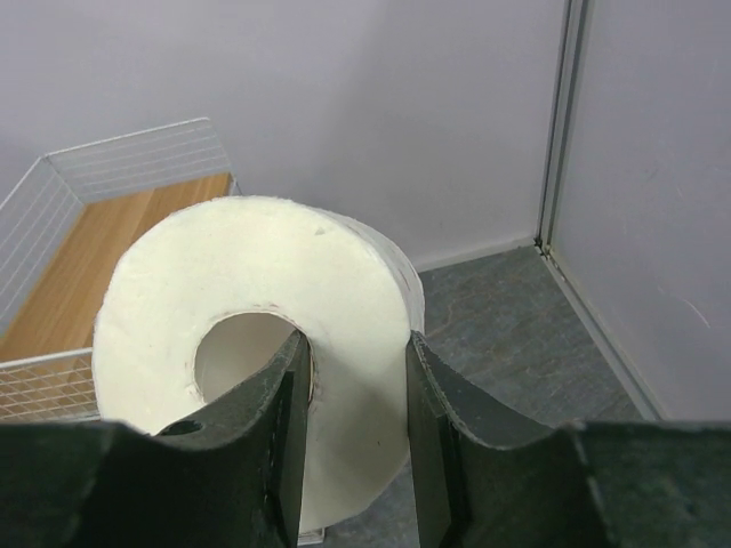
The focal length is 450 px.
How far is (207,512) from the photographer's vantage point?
0.052 meters

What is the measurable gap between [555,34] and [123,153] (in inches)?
24.34

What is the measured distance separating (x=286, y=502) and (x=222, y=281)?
0.070 m

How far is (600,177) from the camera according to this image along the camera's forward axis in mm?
695

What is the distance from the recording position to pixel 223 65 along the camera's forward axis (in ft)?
2.027

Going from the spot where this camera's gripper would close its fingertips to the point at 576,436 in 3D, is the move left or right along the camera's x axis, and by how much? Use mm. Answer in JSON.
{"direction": "right", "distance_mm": 18}

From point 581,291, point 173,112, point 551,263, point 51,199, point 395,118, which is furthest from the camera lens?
point 551,263

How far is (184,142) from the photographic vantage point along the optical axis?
49.1cm

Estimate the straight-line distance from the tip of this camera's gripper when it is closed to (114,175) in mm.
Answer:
480

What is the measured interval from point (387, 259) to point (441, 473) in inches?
2.90

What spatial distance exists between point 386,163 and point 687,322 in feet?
1.637

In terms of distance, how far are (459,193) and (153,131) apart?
54.4 centimetres

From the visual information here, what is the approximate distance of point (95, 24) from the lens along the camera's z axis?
22.05 inches

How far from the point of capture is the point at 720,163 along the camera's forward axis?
471 mm

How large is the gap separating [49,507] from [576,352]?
81.1cm

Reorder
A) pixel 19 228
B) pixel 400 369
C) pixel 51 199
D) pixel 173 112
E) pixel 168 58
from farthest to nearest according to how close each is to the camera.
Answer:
pixel 173 112 → pixel 168 58 → pixel 51 199 → pixel 19 228 → pixel 400 369

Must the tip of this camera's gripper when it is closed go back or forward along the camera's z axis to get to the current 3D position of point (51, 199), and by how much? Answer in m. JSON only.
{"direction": "forward", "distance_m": 0.339}

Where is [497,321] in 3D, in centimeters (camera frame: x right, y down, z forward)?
(24.3, 8.4, 80.7)

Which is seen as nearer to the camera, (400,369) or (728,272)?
(400,369)

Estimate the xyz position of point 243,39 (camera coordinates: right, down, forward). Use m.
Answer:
(-0.162, -0.319, 0.599)

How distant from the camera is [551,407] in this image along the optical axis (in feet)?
2.243

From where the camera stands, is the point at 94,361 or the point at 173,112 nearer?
the point at 94,361

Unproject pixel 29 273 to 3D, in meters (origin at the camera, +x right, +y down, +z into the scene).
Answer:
(-0.337, -0.002, 0.444)

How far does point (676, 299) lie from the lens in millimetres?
589

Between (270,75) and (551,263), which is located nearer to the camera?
(270,75)

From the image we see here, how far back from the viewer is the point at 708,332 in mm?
547

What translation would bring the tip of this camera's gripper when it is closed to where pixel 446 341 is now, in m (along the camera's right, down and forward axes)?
(0.150, 0.099, 0.649)
